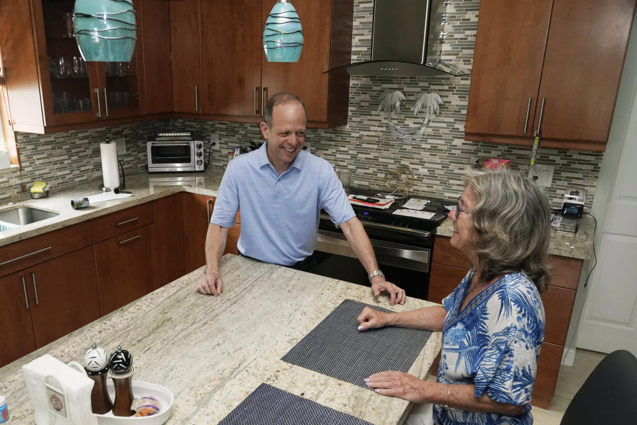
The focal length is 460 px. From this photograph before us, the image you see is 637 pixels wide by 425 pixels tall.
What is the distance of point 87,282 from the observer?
277 cm

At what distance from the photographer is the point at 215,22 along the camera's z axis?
3.31 m

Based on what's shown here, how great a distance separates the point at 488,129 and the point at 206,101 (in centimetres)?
206

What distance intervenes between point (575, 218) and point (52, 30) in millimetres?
3239

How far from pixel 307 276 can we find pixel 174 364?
71 cm

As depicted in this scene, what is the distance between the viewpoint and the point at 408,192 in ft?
10.7

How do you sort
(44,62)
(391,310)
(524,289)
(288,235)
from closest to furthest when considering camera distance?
1. (524,289)
2. (391,310)
3. (288,235)
4. (44,62)

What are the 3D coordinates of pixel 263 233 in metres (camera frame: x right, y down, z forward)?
(-0.26, 0.10, 2.19)

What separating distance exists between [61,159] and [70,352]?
229 centimetres

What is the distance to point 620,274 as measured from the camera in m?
3.00

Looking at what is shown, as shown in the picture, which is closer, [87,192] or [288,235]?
[288,235]

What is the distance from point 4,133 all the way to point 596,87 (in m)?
3.40

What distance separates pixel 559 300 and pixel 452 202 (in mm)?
935

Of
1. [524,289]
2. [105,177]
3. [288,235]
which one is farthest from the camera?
[105,177]

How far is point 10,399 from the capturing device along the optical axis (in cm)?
109

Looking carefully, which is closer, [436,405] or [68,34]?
[436,405]

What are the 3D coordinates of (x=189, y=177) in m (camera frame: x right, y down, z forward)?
(-1.00, -0.27, 3.56)

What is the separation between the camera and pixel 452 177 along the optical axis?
123 inches

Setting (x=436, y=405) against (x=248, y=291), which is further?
(x=248, y=291)

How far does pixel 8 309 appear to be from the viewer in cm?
235

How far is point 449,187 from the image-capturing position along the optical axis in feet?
10.3

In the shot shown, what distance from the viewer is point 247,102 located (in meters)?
3.35

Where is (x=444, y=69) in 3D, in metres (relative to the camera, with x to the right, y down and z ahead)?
(0.79, -0.90, 2.88)
